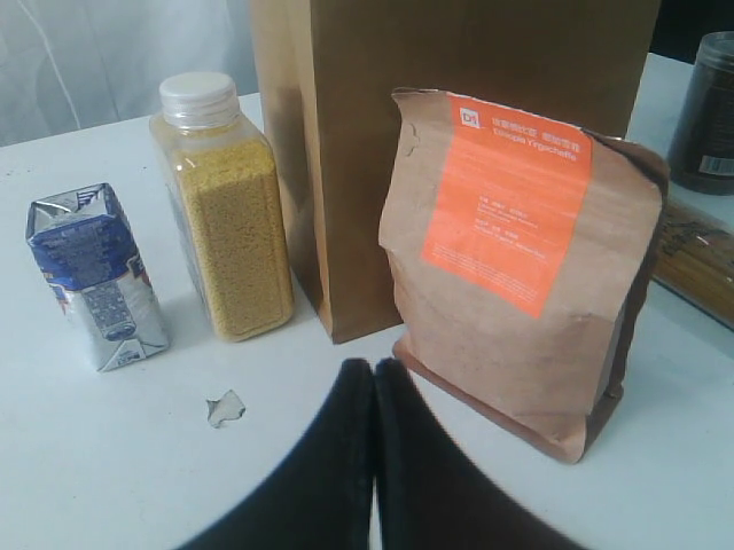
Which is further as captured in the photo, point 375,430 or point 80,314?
point 80,314

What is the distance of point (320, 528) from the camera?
2.45 inches

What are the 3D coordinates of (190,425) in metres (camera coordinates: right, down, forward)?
(-0.097, 0.098, 0.316)

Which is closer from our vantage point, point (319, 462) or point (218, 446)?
point (319, 462)

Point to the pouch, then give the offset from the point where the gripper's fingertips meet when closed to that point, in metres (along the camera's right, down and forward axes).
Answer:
[516,264], offset (0.066, -0.025, 0.132)

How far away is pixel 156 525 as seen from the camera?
0.886 ft

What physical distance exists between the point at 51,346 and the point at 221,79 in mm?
209

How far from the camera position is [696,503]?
27.4 cm

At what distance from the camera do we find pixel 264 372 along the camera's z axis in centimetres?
34.7

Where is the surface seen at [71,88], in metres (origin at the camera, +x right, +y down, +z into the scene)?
(-0.378, -0.207, 0.735)

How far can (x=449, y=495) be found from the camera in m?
0.070

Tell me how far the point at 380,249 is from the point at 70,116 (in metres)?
0.599

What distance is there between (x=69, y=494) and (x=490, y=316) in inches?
8.88

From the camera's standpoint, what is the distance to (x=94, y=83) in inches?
29.33

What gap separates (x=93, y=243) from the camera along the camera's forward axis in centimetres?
30.2

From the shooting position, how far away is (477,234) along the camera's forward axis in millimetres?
262

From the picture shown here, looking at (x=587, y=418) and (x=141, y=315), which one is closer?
(x=587, y=418)

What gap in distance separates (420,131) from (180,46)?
60.6cm
